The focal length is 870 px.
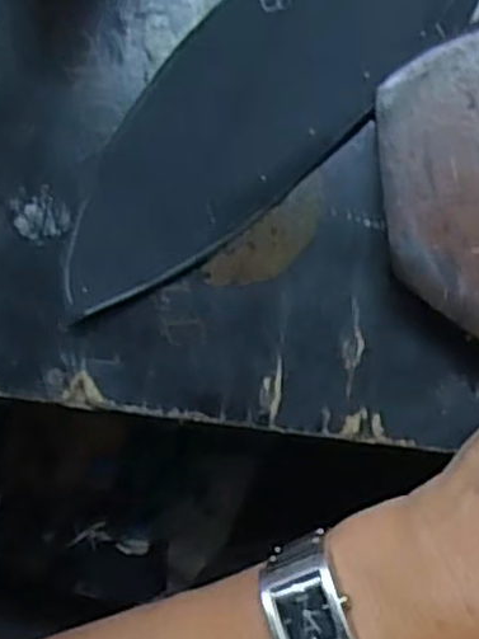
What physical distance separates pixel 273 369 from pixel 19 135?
0.413 ft

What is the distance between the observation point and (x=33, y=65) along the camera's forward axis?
0.327 meters

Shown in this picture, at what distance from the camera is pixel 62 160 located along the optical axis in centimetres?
32.1

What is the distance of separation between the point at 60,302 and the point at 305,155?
0.330 feet

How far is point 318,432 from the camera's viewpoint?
0.972 ft

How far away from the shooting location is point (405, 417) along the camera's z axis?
0.294 metres

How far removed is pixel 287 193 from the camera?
12.10 inches

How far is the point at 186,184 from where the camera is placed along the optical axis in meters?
0.309

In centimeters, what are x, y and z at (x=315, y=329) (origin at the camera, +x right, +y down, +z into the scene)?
(2.6, 0.4, 30.0)

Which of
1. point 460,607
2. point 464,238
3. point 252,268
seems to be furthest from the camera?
point 252,268

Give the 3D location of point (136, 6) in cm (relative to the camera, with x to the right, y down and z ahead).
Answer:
(-3.6, -11.1, 32.1)

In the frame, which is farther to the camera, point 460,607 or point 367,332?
point 367,332

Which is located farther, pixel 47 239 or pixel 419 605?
pixel 47 239

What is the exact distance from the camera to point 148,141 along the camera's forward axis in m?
0.315

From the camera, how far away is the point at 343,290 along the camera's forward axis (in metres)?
0.299

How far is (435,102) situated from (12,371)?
0.566ft

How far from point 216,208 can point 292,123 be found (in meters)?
0.040

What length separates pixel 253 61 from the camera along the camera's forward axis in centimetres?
31.1

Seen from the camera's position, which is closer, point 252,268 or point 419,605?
point 419,605

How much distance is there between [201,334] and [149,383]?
2.5cm

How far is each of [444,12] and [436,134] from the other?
5.2cm

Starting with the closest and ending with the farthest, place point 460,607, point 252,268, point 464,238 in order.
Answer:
point 460,607
point 464,238
point 252,268

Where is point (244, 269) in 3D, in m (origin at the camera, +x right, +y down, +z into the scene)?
(0.002, -0.017, 0.307)
